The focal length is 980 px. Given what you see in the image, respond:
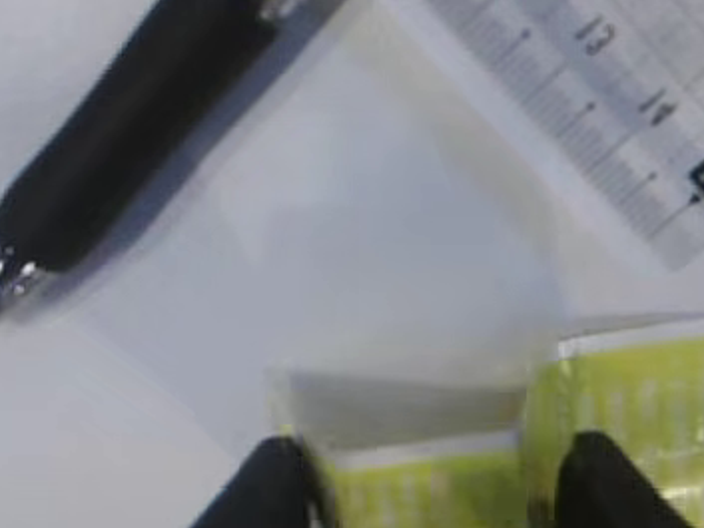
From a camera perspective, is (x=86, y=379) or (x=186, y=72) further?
(x=86, y=379)

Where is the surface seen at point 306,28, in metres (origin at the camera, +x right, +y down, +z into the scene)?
(-0.005, -0.027, 0.111)

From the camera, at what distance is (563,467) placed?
107 millimetres

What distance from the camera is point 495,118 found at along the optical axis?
4.42 inches

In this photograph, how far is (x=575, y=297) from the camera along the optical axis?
11.8 centimetres

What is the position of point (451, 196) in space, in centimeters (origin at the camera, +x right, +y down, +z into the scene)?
(1.2, -0.8, 11.6)

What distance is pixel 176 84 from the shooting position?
0.106m

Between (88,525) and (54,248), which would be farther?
(88,525)

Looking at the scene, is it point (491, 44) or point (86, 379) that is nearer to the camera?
point (491, 44)

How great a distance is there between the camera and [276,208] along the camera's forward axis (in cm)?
11.9

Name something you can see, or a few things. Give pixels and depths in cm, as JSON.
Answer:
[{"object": "ruler", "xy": [631, 20], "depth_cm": 9.6}]

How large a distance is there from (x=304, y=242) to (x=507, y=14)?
0.038 meters

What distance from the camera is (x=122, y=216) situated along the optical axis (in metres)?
0.116

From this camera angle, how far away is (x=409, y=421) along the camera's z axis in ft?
0.414

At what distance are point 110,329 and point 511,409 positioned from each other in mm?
52

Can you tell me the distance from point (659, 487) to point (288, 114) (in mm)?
65

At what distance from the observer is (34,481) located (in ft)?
0.443

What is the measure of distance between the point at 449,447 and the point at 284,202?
3.6 centimetres
